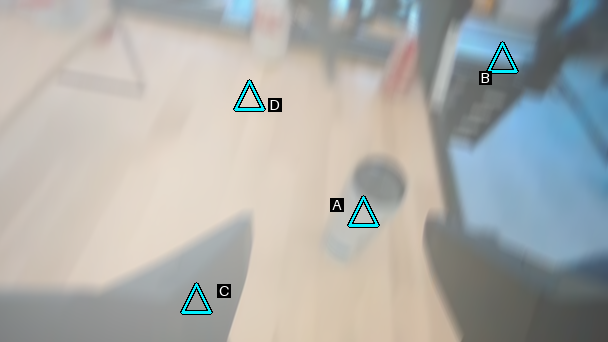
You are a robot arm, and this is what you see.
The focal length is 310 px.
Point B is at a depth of 2.434 m.
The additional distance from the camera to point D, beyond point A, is 0.257 m.
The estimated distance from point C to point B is 3.008 m.
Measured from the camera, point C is 0.066 m away.
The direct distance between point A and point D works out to 0.346 m.
